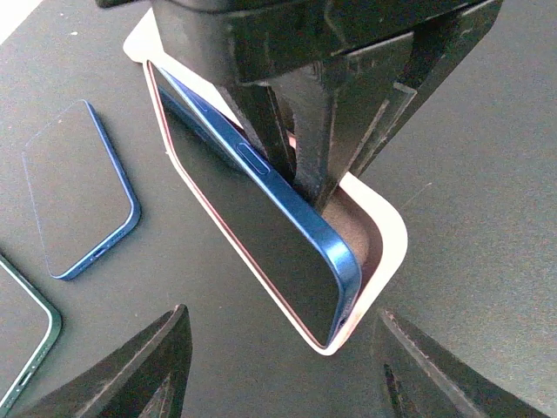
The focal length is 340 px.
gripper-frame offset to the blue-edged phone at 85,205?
left by 13.4 centimeters, down by 2.4 centimeters and forward by 13.5 centimeters

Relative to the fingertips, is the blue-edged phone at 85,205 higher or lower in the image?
higher

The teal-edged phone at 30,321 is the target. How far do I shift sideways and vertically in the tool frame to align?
left by 15.2 centimeters and down by 7.6 centimeters

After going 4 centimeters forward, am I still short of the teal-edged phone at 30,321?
yep

